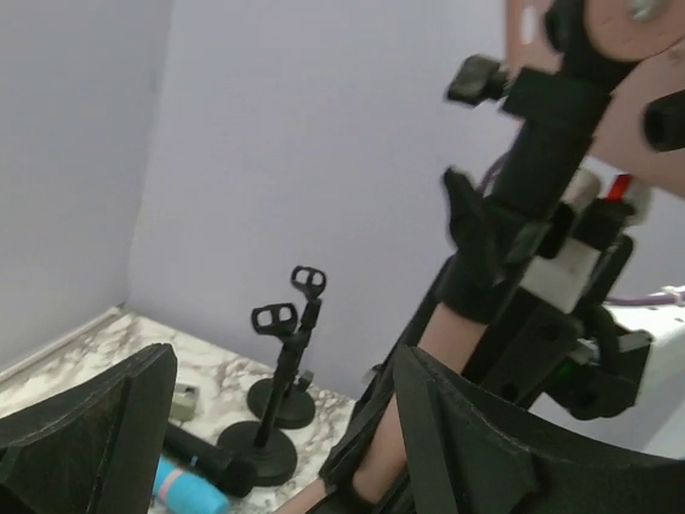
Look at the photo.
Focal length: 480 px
Looking at the image, does the blue microphone at (194, 500) sit to the right of the end effector? Answer yes or no.
no

To center the gripper on the black microphone at (226, 469), go left or right?
left

Project the fingertip-to-blue microphone at (194, 500) vector onto the approach axis: how long is it? Give it in cm.
7.4 centimetres

What's the z-distance of the black microphone at (226, 469) from the camera? Give it in cm.
54.4 centimetres

